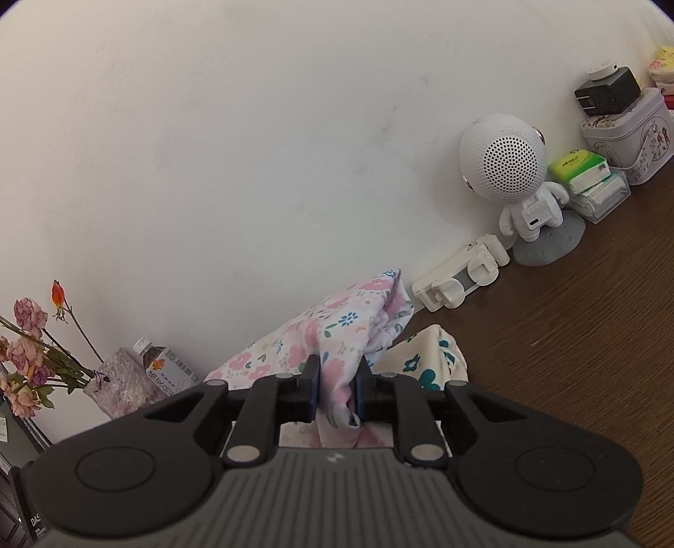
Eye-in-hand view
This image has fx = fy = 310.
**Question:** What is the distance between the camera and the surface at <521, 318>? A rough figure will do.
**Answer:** 21 cm

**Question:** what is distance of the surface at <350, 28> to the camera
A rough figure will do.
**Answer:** 23 cm

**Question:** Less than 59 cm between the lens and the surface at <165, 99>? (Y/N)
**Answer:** Y

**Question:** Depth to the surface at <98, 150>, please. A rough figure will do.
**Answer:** 34 cm

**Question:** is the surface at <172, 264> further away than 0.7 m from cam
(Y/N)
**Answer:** N

